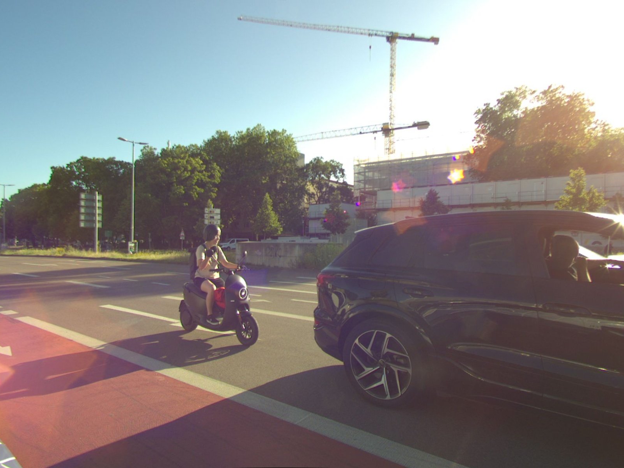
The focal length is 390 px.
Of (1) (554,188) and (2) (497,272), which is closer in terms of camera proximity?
(2) (497,272)

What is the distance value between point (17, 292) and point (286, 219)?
67.4 metres

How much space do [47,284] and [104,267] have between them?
7584 millimetres

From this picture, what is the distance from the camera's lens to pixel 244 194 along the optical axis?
240ft

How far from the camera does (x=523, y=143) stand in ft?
169

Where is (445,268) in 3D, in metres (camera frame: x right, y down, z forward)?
(1.05, 0.26, 3.17)

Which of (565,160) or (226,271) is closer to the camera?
(226,271)

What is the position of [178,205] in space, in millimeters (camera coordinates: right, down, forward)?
(-21145, -4361, 59903)

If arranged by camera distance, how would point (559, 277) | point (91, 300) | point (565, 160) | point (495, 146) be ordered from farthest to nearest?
point (495, 146) > point (565, 160) > point (91, 300) > point (559, 277)

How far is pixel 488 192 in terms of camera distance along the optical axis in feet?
155

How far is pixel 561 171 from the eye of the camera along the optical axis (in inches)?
2034

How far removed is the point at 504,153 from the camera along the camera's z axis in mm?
53374

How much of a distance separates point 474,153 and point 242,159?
141 feet

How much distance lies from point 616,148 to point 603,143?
3.32 metres

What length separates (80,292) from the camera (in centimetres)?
1074

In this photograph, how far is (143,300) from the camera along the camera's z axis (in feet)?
30.4

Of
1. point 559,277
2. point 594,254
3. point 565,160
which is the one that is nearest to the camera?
point 559,277

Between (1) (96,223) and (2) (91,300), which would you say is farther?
(1) (96,223)

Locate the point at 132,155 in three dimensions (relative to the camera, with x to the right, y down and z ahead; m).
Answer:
(-13.38, -5.67, 27.97)

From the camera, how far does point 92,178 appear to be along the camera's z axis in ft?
235

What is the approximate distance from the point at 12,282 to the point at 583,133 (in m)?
55.9

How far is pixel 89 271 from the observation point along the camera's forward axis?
18014 millimetres

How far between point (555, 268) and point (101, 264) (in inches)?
968
